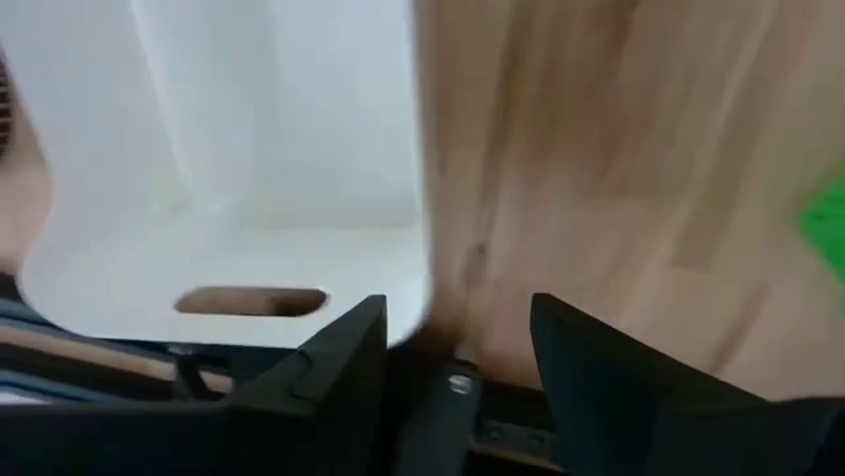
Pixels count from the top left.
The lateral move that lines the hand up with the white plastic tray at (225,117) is ten centimetres left.
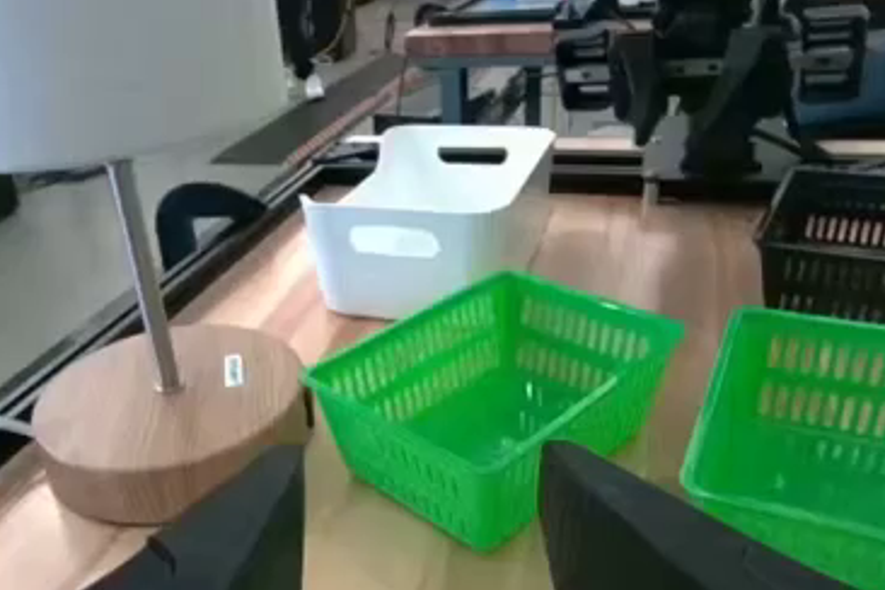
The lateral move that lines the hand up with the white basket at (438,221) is three centimetres right.
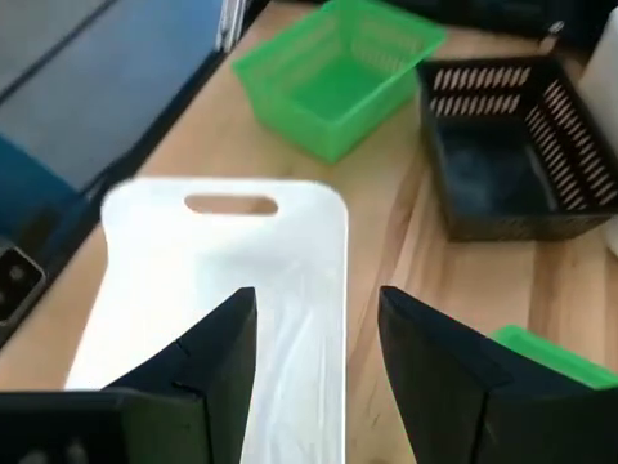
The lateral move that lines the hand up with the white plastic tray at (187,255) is eight centimetres left.
